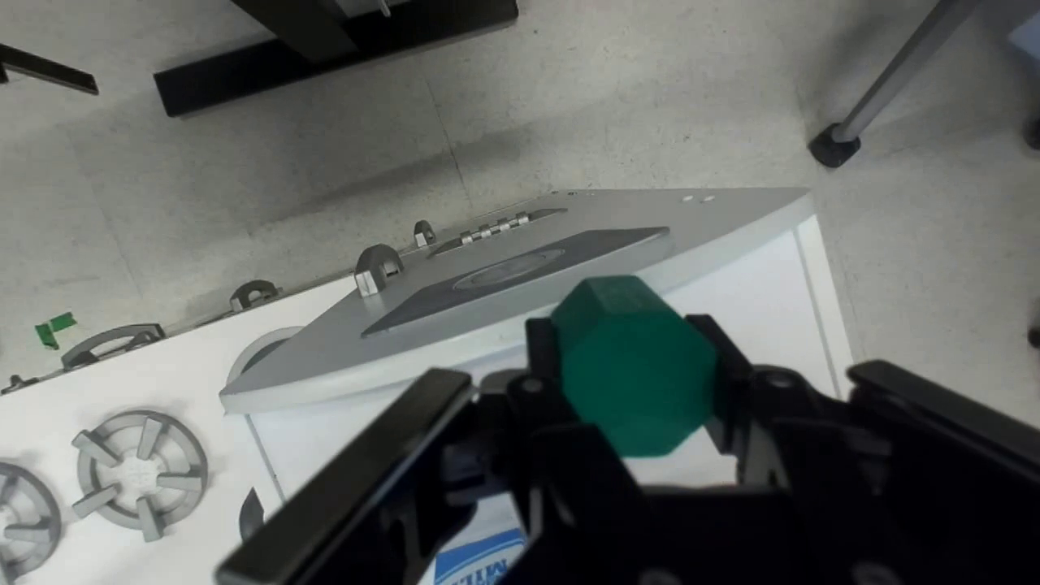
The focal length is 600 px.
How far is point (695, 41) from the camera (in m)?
1.05
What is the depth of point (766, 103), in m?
1.08
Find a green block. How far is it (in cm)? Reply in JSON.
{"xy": [637, 356], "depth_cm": 14.6}
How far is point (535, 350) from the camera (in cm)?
14.5
